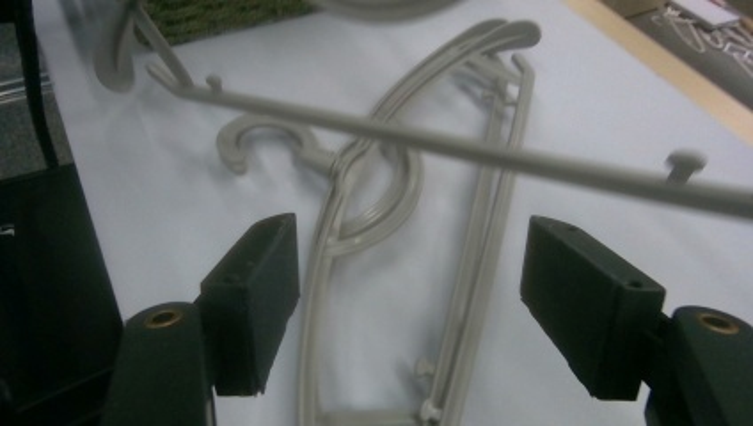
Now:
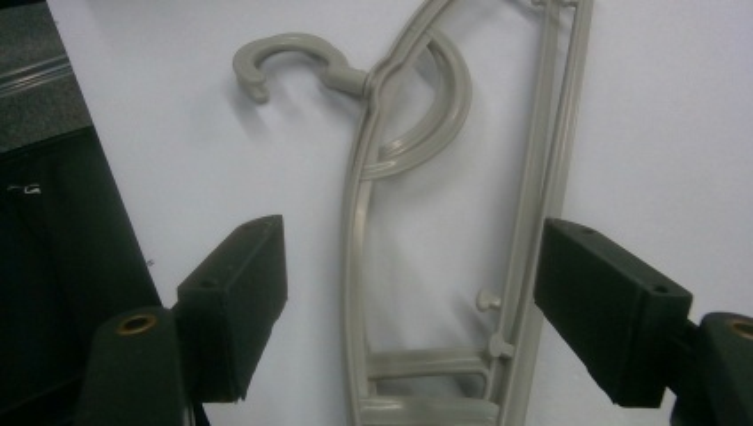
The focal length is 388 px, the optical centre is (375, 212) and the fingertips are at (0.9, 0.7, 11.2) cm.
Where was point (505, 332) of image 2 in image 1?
[435, 397]
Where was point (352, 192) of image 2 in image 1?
[314, 265]
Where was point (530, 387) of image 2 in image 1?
out of view
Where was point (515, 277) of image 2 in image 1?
[448, 345]
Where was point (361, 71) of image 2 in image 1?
[330, 152]
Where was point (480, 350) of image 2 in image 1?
[414, 413]
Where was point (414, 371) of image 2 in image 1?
out of view
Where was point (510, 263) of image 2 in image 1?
[445, 334]
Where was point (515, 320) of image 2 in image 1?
[445, 386]
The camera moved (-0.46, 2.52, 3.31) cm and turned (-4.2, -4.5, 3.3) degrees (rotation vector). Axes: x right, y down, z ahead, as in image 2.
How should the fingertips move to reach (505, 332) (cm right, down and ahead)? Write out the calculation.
Same point in image 1: (435, 397)
Lens distortion: small
Corrected for the turn = (435, 397) rotated by (4.2, 4.5, -3.3) degrees = (474, 361)
Shift in x = 474 − 505 = -31 px
Pixels from centre = 474 − 375 = 99 px
Depth = (focal length × move right − pixels from centre × move ahead) ÷ shift = (388 × (-0.46) − 99 × 3.31) ÷ (-31) = (-178.48 − 327.69) ÷ (-31) = -506.17 ÷ (-31) = 16.3 cm
Right of the camera = (x − centre x) × depth ÷ focal length = (505 − 375) × 16.3 ÷ 388 = 5.5 cm
Down from the camera = (y − centre y) × depth ÷ focal length = (332 − 212) × 16.3 ÷ 388 = 5.0 cm
Offset = (right, down, depth) − fingertips = (5.5, 5.0, 16.3) − (0.9, 0.7, 11.2) = (4.6, 4.3, 5.1) cm
Would the fingertips close on that exact spot? no
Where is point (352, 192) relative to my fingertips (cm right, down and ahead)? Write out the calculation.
Same point in image 1: (314, 265)
Lens distortion: small
Corrected for the turn = (314, 265) rotated by (4.2, 4.5, -3.3) degrees = (348, 238)
Shift in y = 238 − 192 = 46 px
Pixels from centre = 238 − 212 = 26 px
Depth = (focal length × move down − pixels from centre × move ahead) ÷ shift = (388 × 2.52 − 26 × 3.31) ÷ 46 = (977.76 − 86.06) ÷ 46 = 891.7 ÷ 46 = 19.4 cm
Right of the camera = (x − centre x) × depth ÷ focal length = (352 − 375) × 19.4 ÷ 388 = -1.1 cm
Down from the camera = (y − centre y) × depth ÷ focal length = (192 − 212) × 19.4 ÷ 388 = -1.0 cm
Offset = (right, down, depth) − fingertips = (-1.1, -1.0, 19.4) − (0.9, 0.7, 11.2) = (-2.0, -1.7, 8.2) cm
Would the fingertips close on that exact spot? no
